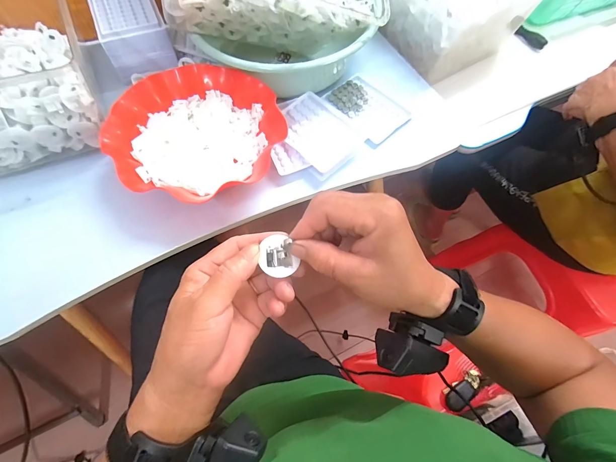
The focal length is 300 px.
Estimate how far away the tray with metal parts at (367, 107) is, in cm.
49.8
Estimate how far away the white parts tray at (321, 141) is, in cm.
46.8
